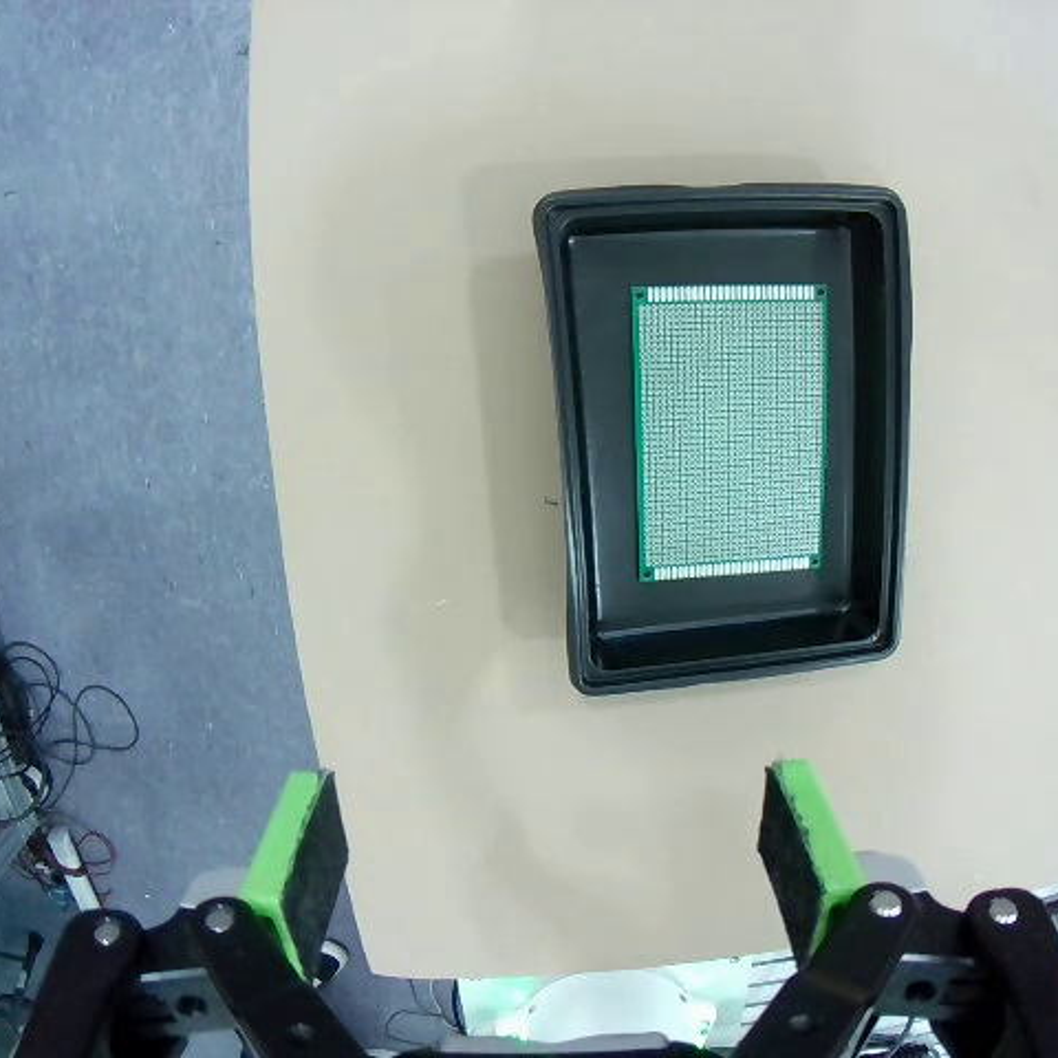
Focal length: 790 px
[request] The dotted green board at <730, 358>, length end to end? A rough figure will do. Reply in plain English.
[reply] About 119 millimetres.
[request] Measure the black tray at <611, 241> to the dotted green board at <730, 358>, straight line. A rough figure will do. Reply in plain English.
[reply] ~65 millimetres
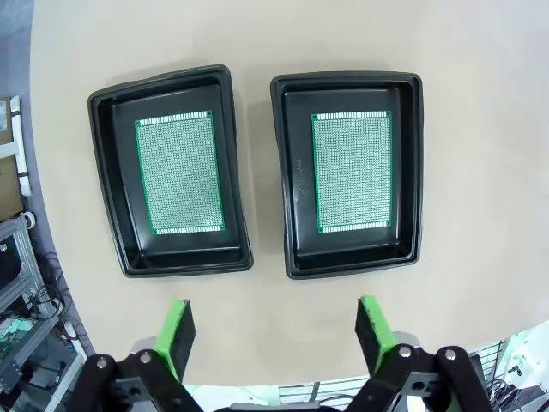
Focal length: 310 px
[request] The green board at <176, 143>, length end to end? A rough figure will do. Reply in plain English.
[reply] About 120 millimetres.
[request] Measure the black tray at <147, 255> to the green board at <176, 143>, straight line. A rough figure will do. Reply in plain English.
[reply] ~126 millimetres
